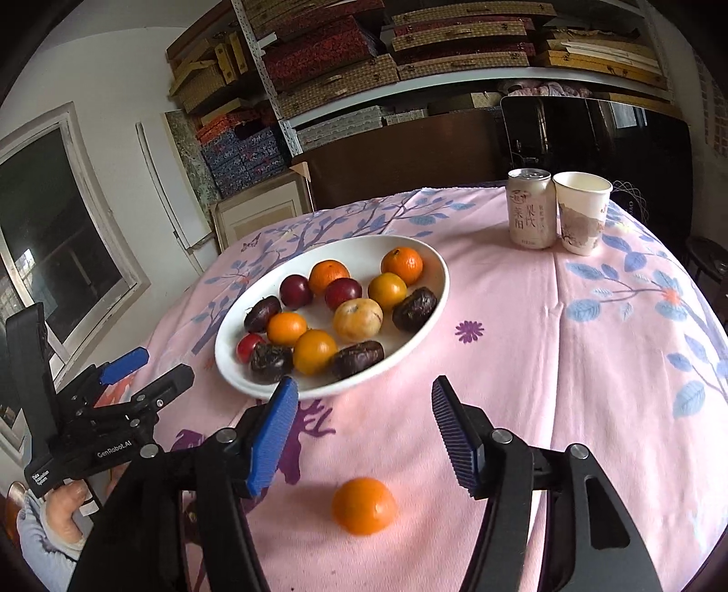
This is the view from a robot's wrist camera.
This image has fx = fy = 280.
Which one is deeper in the image, the wide white ceramic plate located at x=436, y=292 or the table located at x=568, y=364?
a) the table
b) the wide white ceramic plate
b
Which one is deeper in the image, point x=241, y=211 or point x=387, y=466?
a) point x=387, y=466
b) point x=241, y=211
b
Which one is deeper in the image, point x=188, y=391 or point x=200, y=157?
a) point x=188, y=391
b) point x=200, y=157
b
